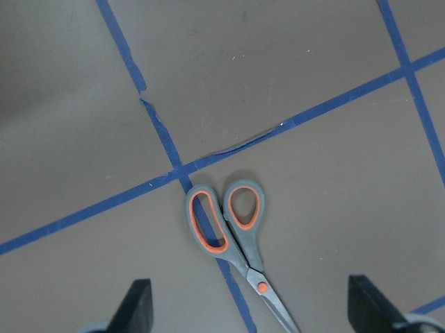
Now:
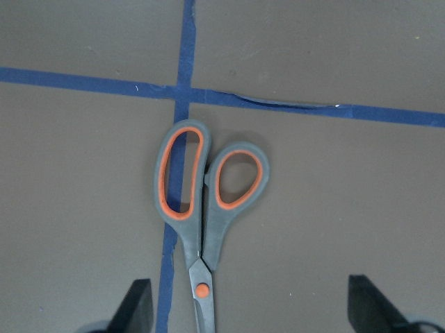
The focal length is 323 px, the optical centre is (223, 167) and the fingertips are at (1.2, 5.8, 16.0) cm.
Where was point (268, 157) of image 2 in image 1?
[256, 182]
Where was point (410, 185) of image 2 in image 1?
[359, 146]
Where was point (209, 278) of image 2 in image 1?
[262, 277]
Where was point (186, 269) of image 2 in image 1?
[244, 280]
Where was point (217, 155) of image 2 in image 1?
[224, 198]
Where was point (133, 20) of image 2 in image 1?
[125, 145]
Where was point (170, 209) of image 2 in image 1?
[214, 248]
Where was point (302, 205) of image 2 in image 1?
[295, 198]
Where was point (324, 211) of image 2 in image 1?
[312, 194]
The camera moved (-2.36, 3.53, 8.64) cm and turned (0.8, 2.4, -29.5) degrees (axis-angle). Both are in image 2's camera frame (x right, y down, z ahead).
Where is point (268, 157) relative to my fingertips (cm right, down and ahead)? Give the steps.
Same point in image 1: (256, 182)
Lens distortion: small
Corrected for the turn = (256, 182) rotated by (-0.8, -2.4, 29.5) degrees = (230, 197)
Parallax in y = 197 - 157 = 40 px
Pixels from centre = 197 - 167 = 30 px
Depth = (focal length * move down - pixels from centre * move ahead) / parallax = (323 * 3.53 - 30 * 8.64) / 40 = (1140.19 - 259.2) / 40 = 880.99 / 40 = 22.0 cm
Right of the camera = (x - centre x) * depth / focal length = (268 - 223) * 22.0 / 323 = 3.1 cm
Down from the camera = (y - centre y) * depth / focal length = (157 - 167) * 22.0 / 323 = -0.7 cm
From the fingertips = (right, down, depth) - fingertips = (3.1, -0.7, 22.0) - (1.2, 5.8, 16.0) = (1.9, -6.5, 6.0) cm
Between the fingers? no
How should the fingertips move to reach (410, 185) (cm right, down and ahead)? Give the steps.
Same point in image 1: (359, 146)
Lens distortion: small
Corrected for the turn = (359, 146) rotated by (-0.8, -2.4, 29.5) degrees = (336, 216)
Parallax in x = 336 - 410 = -74 px
Pixels from centre = 336 - 223 = 113 px
Depth = (focal length * move right - pixels from centre * move ahead) / parallax = (323 * (-2.36) - 113 * 8.64) / (-74) = (-762.28 - 976.32) / (-74) = -1738.6 / (-74) = 23.5 cm
Right of the camera = (x - centre x) * depth / focal length = (410 - 223) * 23.5 / 323 = 13.6 cm
Down from the camera = (y - centre y) * depth / focal length = (185 - 167) * 23.5 / 323 = 1.3 cm
From the fingertips = (right, down, depth) - fingertips = (13.6, 1.3, 23.5) - (1.2, 5.8, 16.0) = (12.4, -4.5, 7.5) cm
Between the fingers? no
